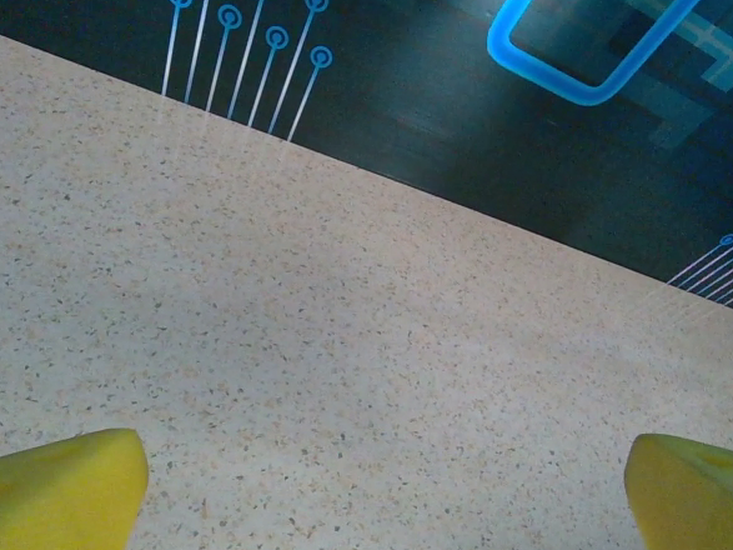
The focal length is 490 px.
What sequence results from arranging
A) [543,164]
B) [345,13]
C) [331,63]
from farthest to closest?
1. [543,164]
2. [331,63]
3. [345,13]

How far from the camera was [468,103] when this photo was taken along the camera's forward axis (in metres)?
0.424

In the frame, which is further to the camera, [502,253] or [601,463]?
[502,253]

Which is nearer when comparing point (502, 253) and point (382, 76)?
point (382, 76)

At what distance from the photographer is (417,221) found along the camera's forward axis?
0.461 meters

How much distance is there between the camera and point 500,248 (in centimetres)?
49.4

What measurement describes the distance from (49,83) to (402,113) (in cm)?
27.8

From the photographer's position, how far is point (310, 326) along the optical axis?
337mm

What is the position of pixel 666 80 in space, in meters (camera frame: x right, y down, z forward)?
(0.257, -0.166, 0.408)

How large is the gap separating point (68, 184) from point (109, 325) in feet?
0.366

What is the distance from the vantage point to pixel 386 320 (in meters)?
0.370

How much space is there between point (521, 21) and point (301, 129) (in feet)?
0.663

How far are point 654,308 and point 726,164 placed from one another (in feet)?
0.567

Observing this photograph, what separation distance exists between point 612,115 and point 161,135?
388 millimetres

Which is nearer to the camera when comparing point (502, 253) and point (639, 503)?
point (639, 503)

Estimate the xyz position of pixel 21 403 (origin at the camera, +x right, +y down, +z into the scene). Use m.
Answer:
(-0.168, 0.063, 0.238)

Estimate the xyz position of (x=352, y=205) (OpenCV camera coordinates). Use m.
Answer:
(-0.012, -0.062, 0.434)

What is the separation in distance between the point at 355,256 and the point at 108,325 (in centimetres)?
18.7

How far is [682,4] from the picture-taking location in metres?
0.364

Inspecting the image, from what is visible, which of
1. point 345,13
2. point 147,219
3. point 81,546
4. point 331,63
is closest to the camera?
point 81,546

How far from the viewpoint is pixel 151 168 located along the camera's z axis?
1.188ft

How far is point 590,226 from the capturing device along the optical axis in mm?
535

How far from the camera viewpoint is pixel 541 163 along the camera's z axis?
18.56 inches
